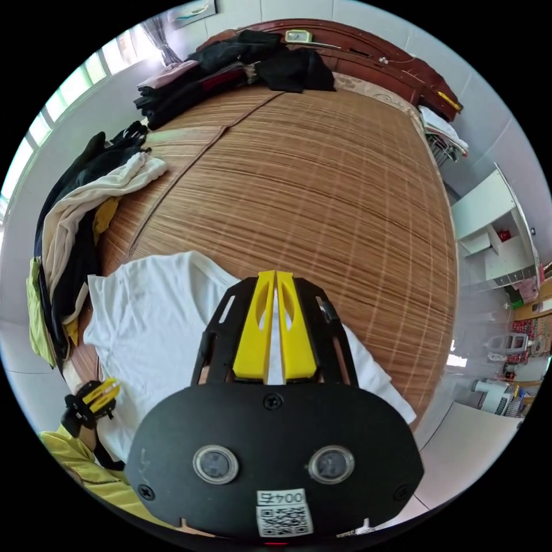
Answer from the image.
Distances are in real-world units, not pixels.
Q: distance from point 421,298 to point 285,223?
A: Approximately 12.1 inches
Q: What distance separates point 206,195 from point 299,367?
A: Approximately 13.9 inches
Q: Which one is farther, camera-wise: point 206,195 or point 299,367?
A: Point 206,195
Q: How far off is point 421,298 from whoever took this picture?
A: Approximately 9.6 inches
